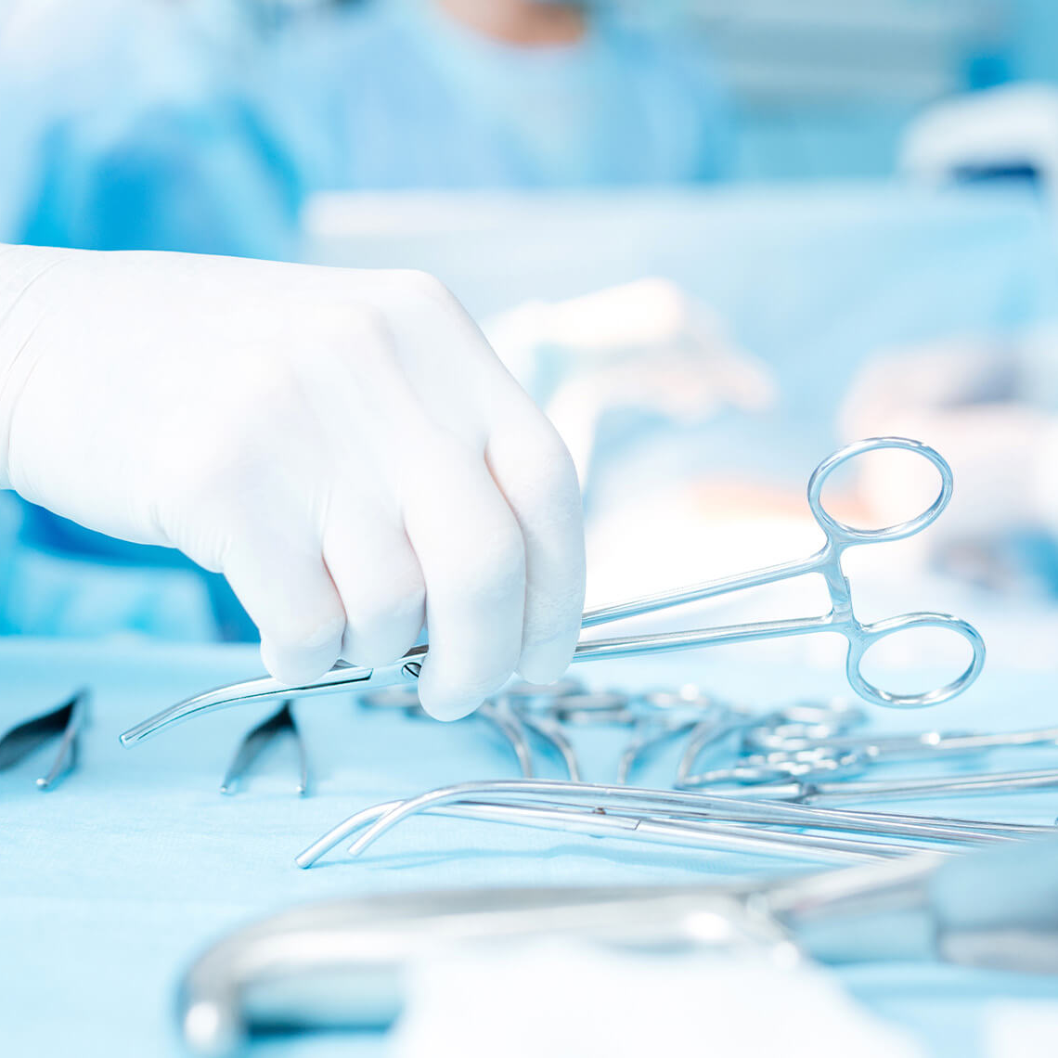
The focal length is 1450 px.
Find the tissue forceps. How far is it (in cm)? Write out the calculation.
Pixel: (690, 594)
Opposite edges: (118, 735), (949, 497)
Apparent span = sqrt((949 - 118)^2 + (735 - 497)^2) = 864 px
Physical span ≈ 18.2 cm
Distance = focal length * physical span / apparent span = 1450 * 18.2 / 864 = 30.5 cm
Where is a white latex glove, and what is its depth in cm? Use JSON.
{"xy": [246, 440], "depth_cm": 28.5}
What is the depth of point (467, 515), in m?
0.29
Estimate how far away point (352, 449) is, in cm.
29.9
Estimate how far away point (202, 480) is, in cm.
28.2
